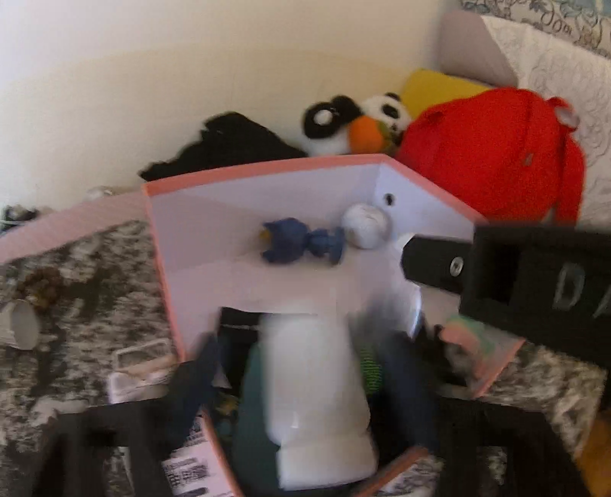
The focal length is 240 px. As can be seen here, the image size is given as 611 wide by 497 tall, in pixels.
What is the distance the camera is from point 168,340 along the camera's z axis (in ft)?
0.801

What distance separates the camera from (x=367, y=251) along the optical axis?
1.290 feet

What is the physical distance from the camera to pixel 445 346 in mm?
265

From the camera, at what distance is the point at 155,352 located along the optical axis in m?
0.230

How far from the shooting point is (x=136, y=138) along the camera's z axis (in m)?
0.478

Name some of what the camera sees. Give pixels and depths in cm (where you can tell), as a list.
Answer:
- white bottle [317,390]
- blue figurine [302,241]: 33.6 cm
- white ball [365,226]: 38.3 cm
- pink box [267,168]: 29.4 cm

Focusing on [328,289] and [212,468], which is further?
[328,289]

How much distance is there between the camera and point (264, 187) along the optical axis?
0.983ft

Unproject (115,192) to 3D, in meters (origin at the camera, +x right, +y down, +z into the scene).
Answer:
(-0.436, -0.145, 0.508)

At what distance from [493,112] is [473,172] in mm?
160

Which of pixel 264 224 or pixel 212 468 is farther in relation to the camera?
pixel 264 224

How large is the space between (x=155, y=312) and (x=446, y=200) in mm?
384

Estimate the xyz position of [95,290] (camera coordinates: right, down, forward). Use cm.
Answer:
(-27.0, 4.5, 27.5)

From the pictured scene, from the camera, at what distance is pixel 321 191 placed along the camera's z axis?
349 mm

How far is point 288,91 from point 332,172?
0.364 m

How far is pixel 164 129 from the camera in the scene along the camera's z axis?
498mm

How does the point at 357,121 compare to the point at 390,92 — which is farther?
the point at 390,92

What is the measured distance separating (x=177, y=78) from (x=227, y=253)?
0.421m
